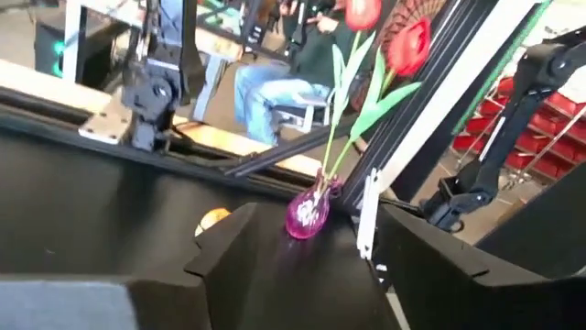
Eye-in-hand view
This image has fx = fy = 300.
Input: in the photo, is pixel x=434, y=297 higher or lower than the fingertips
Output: Pixel x=434, y=297 is lower in the photo.
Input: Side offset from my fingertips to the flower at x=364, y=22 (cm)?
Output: Just about 7.1 cm to the right.
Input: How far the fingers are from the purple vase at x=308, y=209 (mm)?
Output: 319 mm.
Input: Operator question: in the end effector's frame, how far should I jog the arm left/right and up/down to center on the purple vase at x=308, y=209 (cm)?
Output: It's 0.8 cm to the right and 14.6 cm down in the gripper's frame.
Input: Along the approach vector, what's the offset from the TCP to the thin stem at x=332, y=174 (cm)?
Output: Around 28.5 cm forward.
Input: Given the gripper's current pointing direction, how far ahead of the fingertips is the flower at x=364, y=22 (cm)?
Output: About 28.7 cm, forward only.
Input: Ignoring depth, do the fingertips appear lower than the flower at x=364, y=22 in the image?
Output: Yes.
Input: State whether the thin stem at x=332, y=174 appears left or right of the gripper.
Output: right
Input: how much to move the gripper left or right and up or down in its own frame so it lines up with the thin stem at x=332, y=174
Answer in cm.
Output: In the tool frame, pointing the fingers straight at the thin stem at x=332, y=174 calls for a shift of 4.1 cm to the right and 9.3 cm down.
